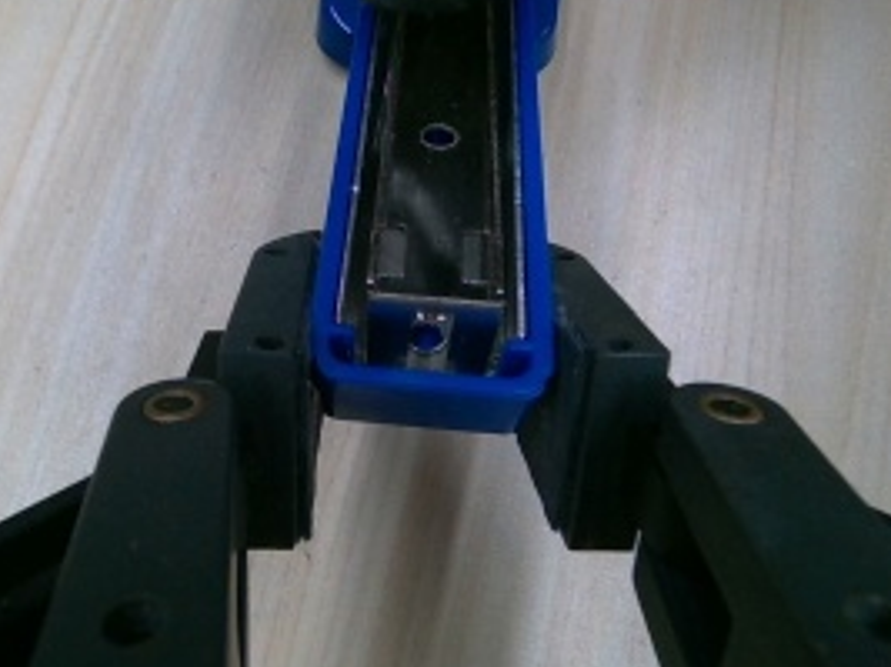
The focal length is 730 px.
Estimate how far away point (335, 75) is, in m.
0.154
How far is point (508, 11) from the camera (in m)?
0.096
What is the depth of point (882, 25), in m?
0.155
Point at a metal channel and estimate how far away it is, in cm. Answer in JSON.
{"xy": [432, 268], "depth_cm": 7.5}
